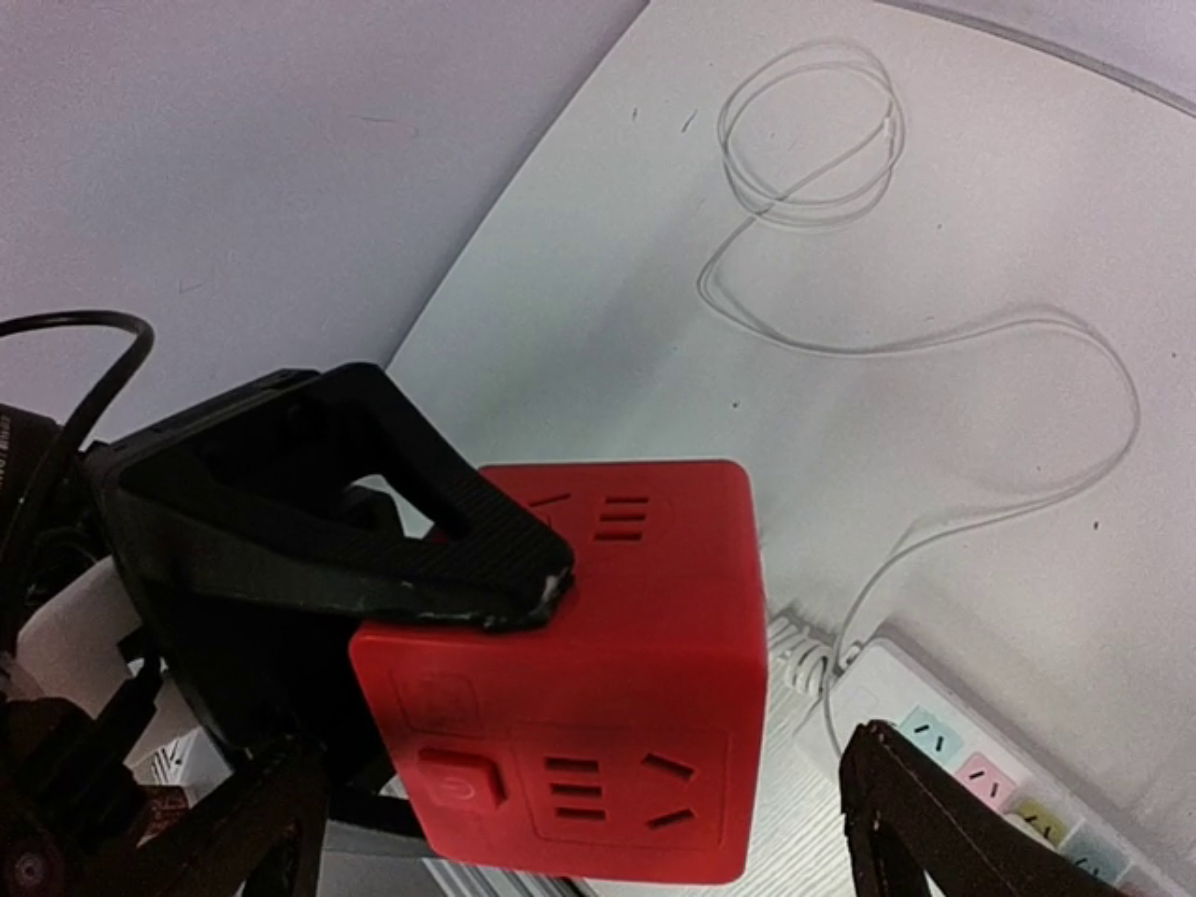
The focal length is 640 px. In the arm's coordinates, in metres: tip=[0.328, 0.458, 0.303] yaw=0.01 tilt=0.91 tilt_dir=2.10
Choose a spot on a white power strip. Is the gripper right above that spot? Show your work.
White power strip: pixel (886, 686)
Spot straight below the gripper: (580, 777)
Error right in the picture: about 0.018 m
Error up in the picture: about -0.012 m, after correcting for the viewing angle (in raw pixels, the point is above the landing spot)
Picture right, in the arm's axes = (cos(yaw), sin(yaw)) = (cos(0.01), sin(0.01)) = (1.000, 0.010)
Picture up, in the arm's axes = (-sin(yaw), cos(yaw)) = (-0.010, 1.000)
Move = error right * picture right + error up * picture up = 0.018 * (1.000, 0.010) + (-0.012) * (-0.010, 1.000) = (0.018, -0.012) m
New position = tip + move = (0.328, 0.458) + (0.018, -0.012) = (0.346, 0.446) m
Length of the move = sqrt(0.018^2 + (-0.012)^2) = 0.022 m
Lined up (within 0.02 m)? 0.022 >= 0.02, so no
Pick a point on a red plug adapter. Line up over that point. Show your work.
Red plug adapter: pixel (583, 746)
Spot straight below the gripper: (580, 777)
Error right in the picture: about 0.008 m
Error up in the picture: about 0.007 m
Picture right, in the arm's axes = (cos(yaw), sin(yaw)) = (cos(0.01), sin(0.01)) = (1.000, 0.010)
Picture up, in the arm's axes = (-sin(yaw), cos(yaw)) = (-0.010, 1.000)
Move = error right * picture right + error up * picture up = 0.008 * (1.000, 0.010) + 0.007 * (-0.010, 1.000) = (0.008, 0.007) m
New position = tip + move = (0.328, 0.458) + (0.008, 0.007) = (0.336, 0.465) m
Length of the move = sqrt(0.008^2 + 0.007^2) = 0.011 m
Already lined up (within 0.02 m)? 0.011 < 0.02, so yes
